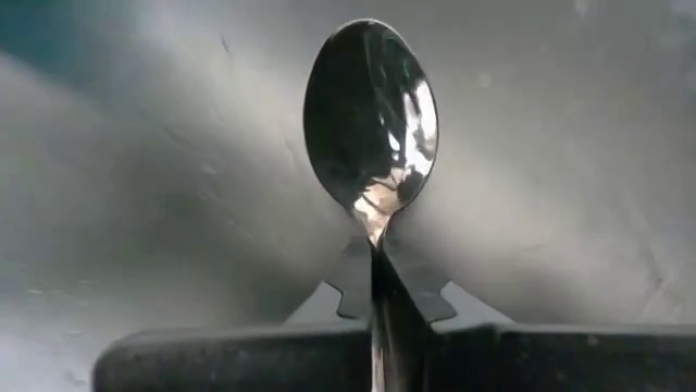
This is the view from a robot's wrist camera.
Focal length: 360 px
Operator: check: width of the dark shiny spoon near (371, 113) < 1 inch? (Y/N)
Robot: N
